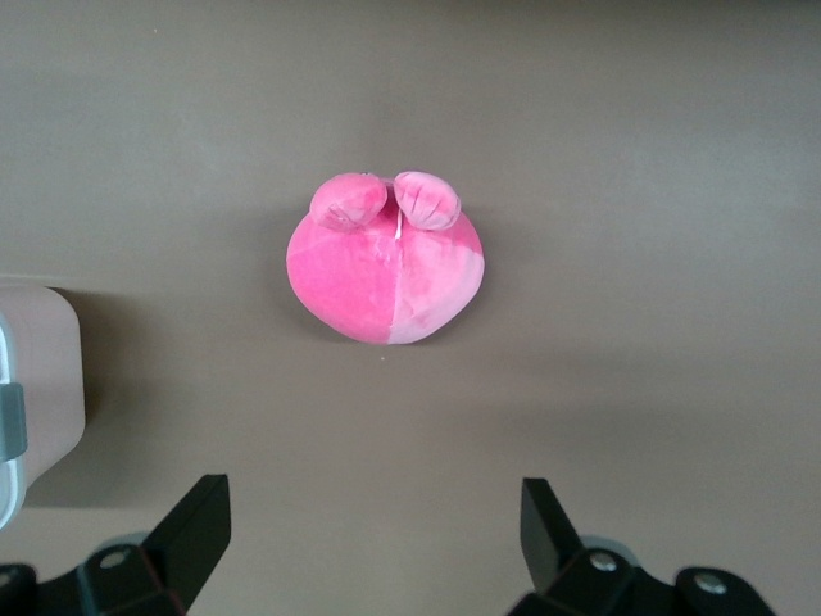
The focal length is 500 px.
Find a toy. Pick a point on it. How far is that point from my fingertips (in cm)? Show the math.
Where the fingertips would meet: at (381, 490), depth ≈ 16.4 cm
Toy: at (386, 259), depth ≈ 40.5 cm
Ahead = object depth − fingertip depth = 40.5 − 16.4 = 24.1 cm
Right of the fingertips ≈ -1.1 cm
Down from the fingertips ≈ -10.0 cm
Total distance = √(ahead² + right² + down²) = √(24.1² + (-1.1)² + (-10.0)²) = 26.1 cm
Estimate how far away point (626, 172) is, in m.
0.541
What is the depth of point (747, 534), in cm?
61.2
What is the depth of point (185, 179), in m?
0.529
